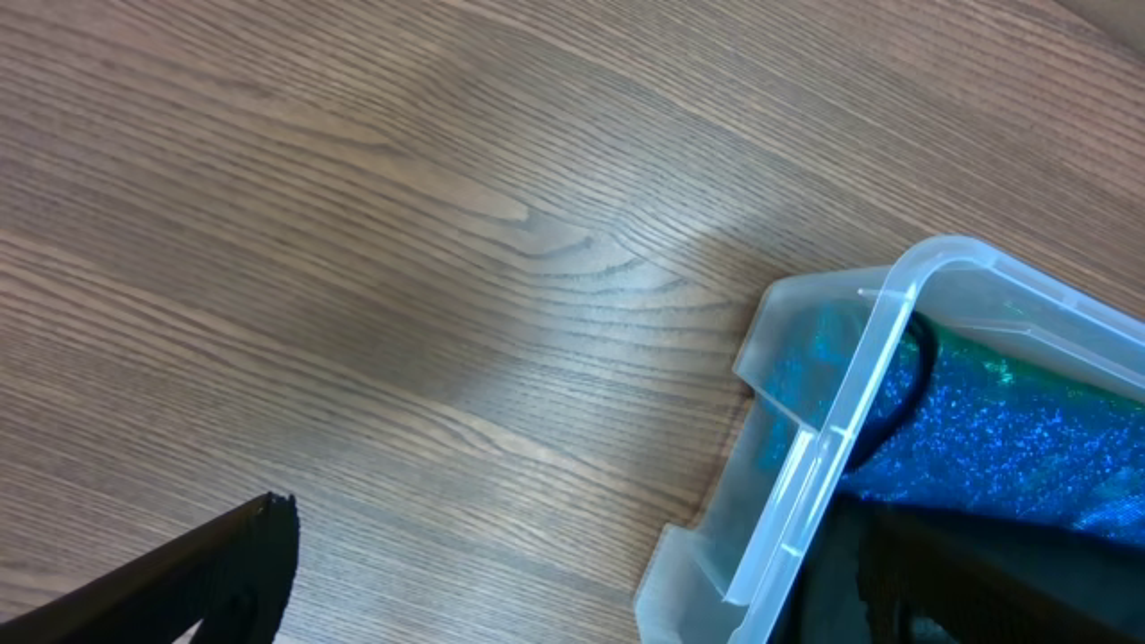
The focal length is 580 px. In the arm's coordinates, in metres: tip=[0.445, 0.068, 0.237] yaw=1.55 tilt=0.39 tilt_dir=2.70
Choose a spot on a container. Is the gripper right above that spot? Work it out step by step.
Container: at (793, 476)
Spot straight below the gripper: (504, 341)
Error right in the picture ~ 0.110 m
Error up in the picture ~ -0.040 m
Picture right, in the arm's axes = (cos(yaw), sin(yaw)) = (cos(1.55), sin(1.55)) = (0.021, 1.000)
Picture up, in the arm's axes = (-sin(yaw), cos(yaw)) = (-1.000, 0.021)
Move = error right * picture right + error up * picture up = 0.110 * (0.021, 1.000) + (-0.040) * (-1.000, 0.021) = (0.042, 0.109) m
Goal = tip + move = (0.445, 0.068) + (0.042, 0.109) = (0.487, 0.177) m
Length of the move = sqrt(0.042**2 + 0.109**2) = 0.117 m
Lined up (within 0.02 m)? 0.117 >= 0.02, so no
